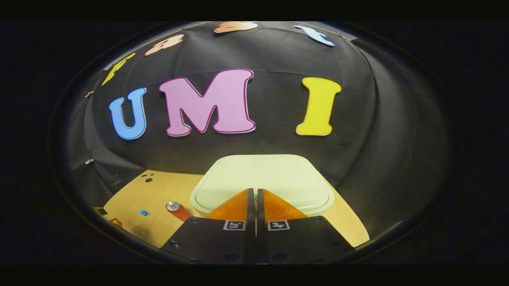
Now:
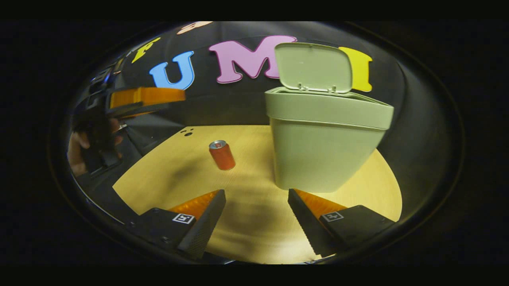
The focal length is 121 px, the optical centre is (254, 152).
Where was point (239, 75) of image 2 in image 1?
[187, 128]
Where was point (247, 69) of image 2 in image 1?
[195, 121]
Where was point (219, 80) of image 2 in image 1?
[168, 132]
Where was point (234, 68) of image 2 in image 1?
[182, 119]
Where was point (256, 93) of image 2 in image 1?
[205, 148]
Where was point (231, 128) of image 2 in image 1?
[188, 178]
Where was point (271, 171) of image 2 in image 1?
hidden
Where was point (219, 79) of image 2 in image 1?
[169, 131]
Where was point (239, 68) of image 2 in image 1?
[187, 119]
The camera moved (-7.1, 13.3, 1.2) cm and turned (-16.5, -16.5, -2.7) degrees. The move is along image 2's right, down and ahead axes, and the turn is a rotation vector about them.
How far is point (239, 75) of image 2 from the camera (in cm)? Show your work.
In image 1: (187, 128)
Lens distortion: too large to triangulate
Depth by eye ≈ 41.0 cm
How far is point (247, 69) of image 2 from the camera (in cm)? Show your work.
In image 1: (195, 121)
Lens distortion: too large to triangulate
Depth by eye ≈ 37.7 cm
